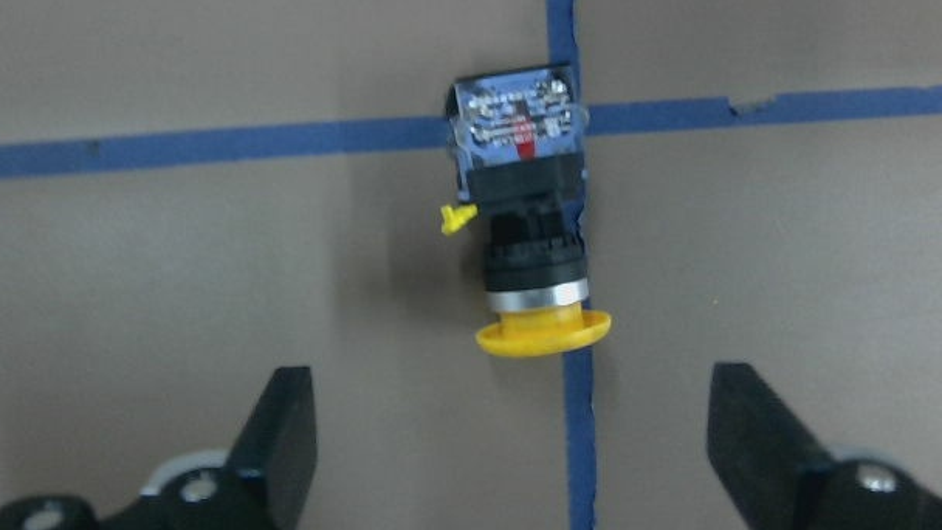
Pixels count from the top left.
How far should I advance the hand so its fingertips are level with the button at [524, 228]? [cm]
4.7 cm
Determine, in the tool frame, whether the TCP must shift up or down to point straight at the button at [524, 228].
up
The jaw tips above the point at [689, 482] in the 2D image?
yes
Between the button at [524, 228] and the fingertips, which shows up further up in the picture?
the button at [524, 228]
